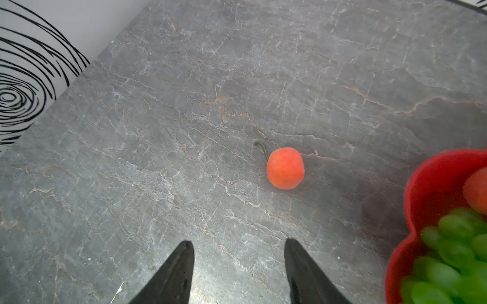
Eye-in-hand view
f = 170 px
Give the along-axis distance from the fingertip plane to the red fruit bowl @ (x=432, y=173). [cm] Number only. 5.8
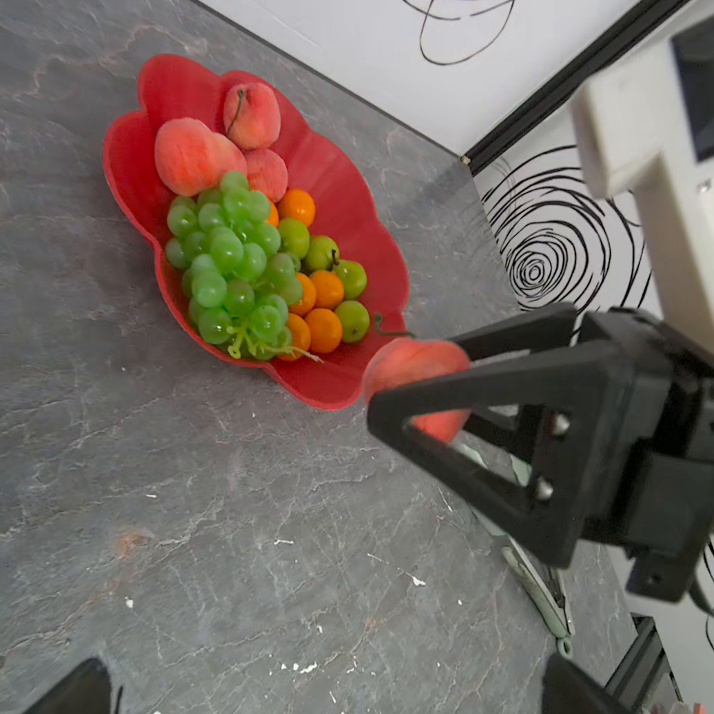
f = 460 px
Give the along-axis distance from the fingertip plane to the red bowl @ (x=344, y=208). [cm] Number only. 38.8
